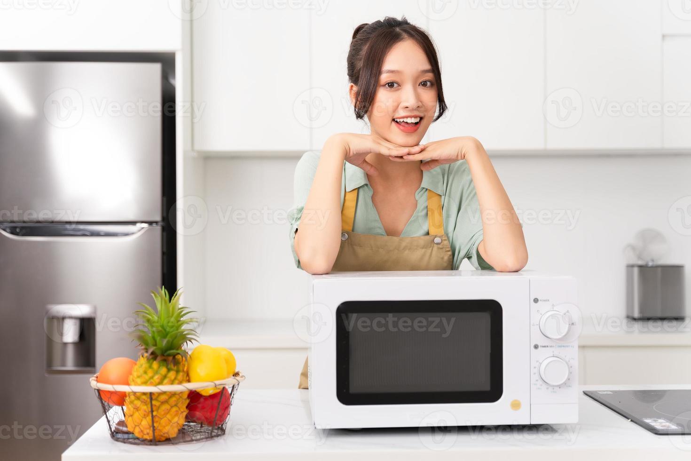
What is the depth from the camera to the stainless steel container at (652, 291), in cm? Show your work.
Edges: (626, 291), (685, 291)
Actual size across the line of sight ≈ 21.0 cm
Size in pixels = 685 - 626 = 59 px
Focal length ≈ 610 px
Distance = focal length · actual size / size in pixels = 610 · 21.0 / 59 = 217.1 cm
